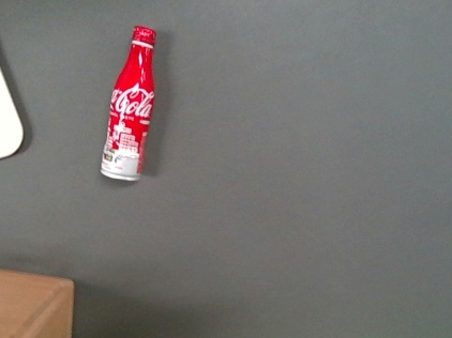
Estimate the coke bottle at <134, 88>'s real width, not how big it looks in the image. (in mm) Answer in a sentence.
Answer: To grasp the coke bottle at <134, 88>, the gripper must open about 48 millimeters.
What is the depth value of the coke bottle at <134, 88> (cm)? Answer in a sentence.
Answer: The coke bottle at <134, 88> appears at a camera distance of 49.6 centimeters.
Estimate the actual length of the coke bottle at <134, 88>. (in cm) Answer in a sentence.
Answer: Taking its longest dimension, the coke bottle at <134, 88> measures about 18.5 centimeters.
